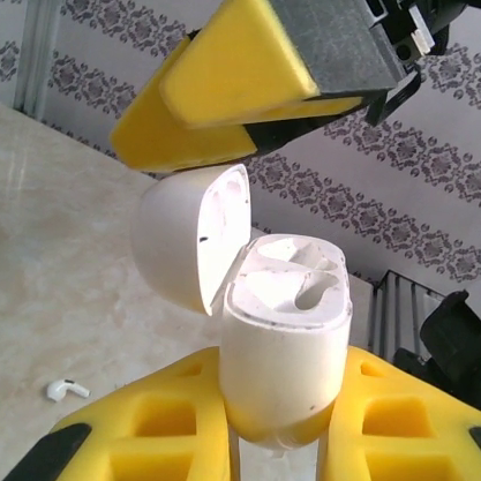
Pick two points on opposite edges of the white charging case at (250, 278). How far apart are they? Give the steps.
Actual size ≈ 5.0 cm
Endpoints: (186, 171), (329, 409)
Size in pixels = √((329 - 186)² + (409 - 171)²) = 278 px
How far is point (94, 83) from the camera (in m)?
0.81
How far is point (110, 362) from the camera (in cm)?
41.5
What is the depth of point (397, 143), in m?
0.72
